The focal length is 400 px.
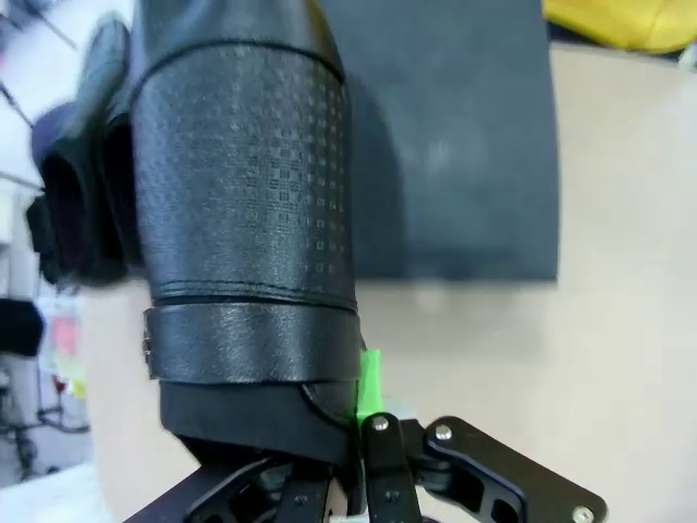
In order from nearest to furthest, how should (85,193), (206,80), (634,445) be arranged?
(206,80) → (85,193) → (634,445)

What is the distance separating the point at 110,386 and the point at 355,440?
0.447m

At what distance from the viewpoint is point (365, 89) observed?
0.922 ft

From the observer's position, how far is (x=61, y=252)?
0.256 meters

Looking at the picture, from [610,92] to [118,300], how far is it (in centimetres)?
61.0

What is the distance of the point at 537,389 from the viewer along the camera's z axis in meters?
0.322

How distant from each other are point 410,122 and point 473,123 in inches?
1.86

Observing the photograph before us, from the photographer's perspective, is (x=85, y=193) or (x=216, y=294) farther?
(x=85, y=193)

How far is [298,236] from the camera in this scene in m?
0.096

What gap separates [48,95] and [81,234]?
2509mm

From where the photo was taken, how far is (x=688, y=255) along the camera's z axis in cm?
29.6

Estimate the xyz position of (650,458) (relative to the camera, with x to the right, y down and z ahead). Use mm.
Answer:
(305, 193, 284)

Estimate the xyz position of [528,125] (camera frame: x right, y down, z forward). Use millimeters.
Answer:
(132, -105, 261)

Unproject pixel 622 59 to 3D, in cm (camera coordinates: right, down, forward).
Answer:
(30.4, -23.3, 32.3)

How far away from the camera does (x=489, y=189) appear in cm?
27.5

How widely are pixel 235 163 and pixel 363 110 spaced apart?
220 millimetres

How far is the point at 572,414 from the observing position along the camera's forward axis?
0.311m

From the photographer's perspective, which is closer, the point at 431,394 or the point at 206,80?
the point at 206,80

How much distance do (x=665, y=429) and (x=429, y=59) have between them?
41.3cm

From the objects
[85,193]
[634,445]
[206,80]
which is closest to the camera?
[206,80]

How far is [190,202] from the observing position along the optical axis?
0.295 feet

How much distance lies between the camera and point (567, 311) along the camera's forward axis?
0.323 meters

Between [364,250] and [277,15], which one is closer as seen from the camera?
[277,15]
